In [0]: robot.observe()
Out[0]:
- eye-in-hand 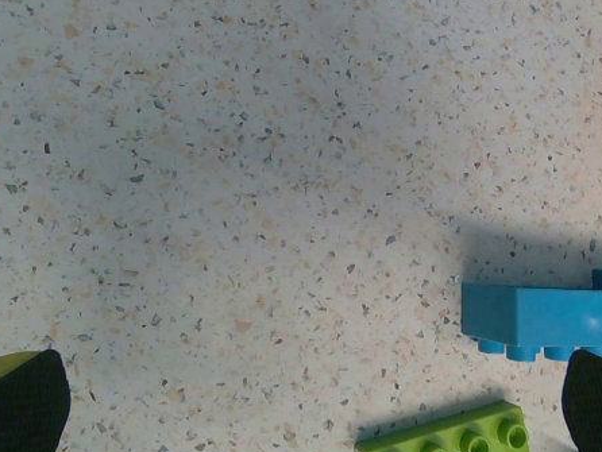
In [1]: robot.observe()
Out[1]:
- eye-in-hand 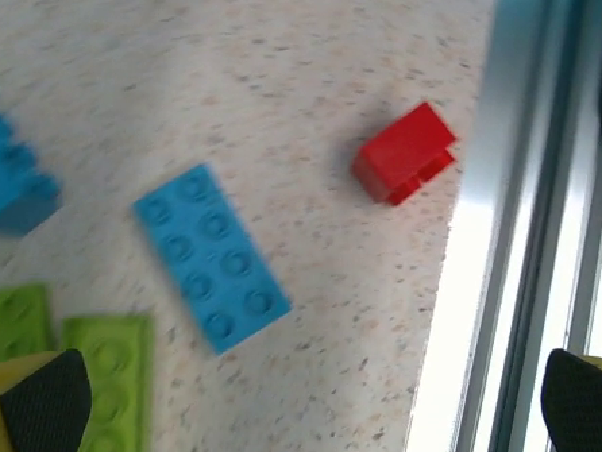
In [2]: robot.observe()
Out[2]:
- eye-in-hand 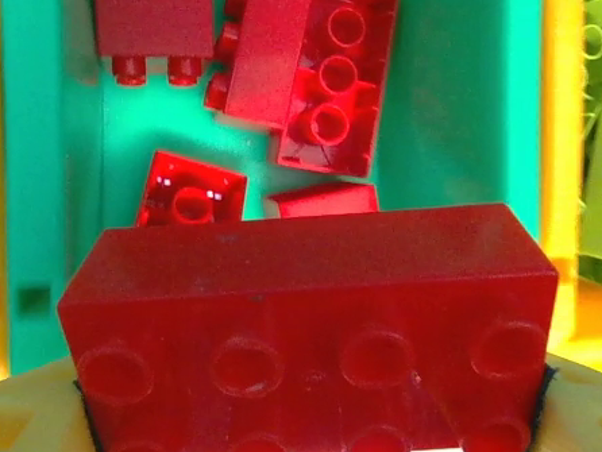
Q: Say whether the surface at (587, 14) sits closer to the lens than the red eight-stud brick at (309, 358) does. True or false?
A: False.
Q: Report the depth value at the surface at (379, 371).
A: 6.8cm.
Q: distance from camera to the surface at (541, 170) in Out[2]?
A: 12.9cm.
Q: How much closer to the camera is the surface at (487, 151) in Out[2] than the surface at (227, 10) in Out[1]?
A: 8.9cm.
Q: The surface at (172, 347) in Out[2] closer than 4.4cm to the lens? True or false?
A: False.
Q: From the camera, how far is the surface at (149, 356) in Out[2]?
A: 6.9cm.
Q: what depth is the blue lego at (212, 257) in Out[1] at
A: 19.4cm.
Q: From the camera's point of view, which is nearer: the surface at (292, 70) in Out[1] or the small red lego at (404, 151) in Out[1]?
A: The small red lego at (404, 151) in Out[1].
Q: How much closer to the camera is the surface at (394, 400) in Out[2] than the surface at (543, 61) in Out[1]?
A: 15.2cm.
